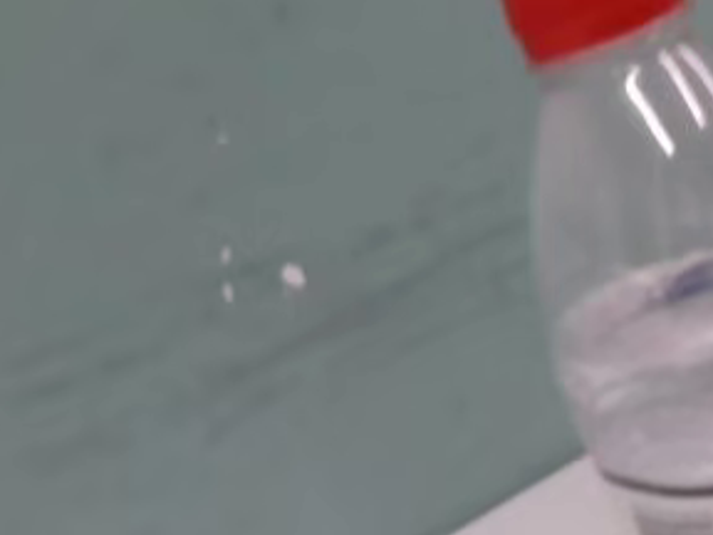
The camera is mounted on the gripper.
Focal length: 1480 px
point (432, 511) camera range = 23.7 in.
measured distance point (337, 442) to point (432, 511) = 2.1 in.
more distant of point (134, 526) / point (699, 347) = Point (134, 526).
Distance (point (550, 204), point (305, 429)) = 11.7 in.
